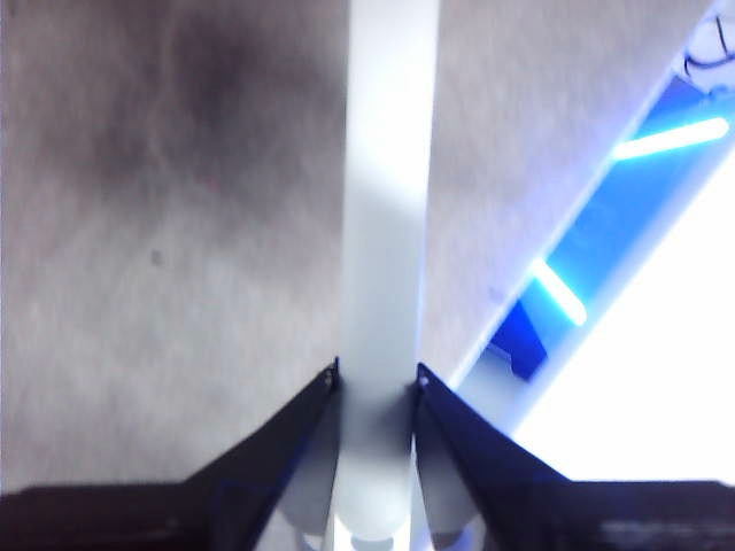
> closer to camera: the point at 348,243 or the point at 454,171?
the point at 348,243
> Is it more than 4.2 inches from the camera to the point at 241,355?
yes
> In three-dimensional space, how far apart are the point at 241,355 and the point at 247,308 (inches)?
0.9 inches
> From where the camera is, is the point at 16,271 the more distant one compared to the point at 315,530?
yes
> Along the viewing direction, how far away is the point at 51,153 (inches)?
9.1 inches
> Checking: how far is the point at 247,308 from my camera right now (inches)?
9.6 inches
